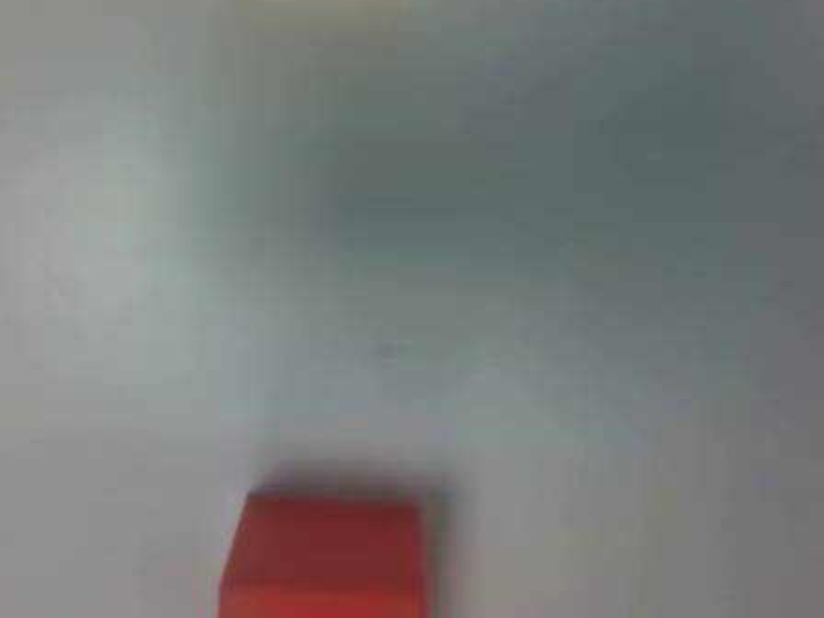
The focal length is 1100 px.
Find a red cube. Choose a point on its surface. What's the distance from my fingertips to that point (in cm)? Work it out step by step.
Where the fingertips would meet: pixel (377, 484), depth: about 12.0 cm
Red cube: pixel (315, 565), depth: about 21.8 cm
Ahead = object depth - fingertip depth = 21.8 - 12.0 = 9.8 cm
Right of the fingertips: about -0.8 cm
Down from the fingertips: about 4.1 cm
Total distance = sqrt(ahead^2 + right^2 + down^2) = sqrt(9.8^2 + (-0.8)^2 + 4.1^2) = 10.7 cm
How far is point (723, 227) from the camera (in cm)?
22.6
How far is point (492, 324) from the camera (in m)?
0.230
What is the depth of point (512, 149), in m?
0.227
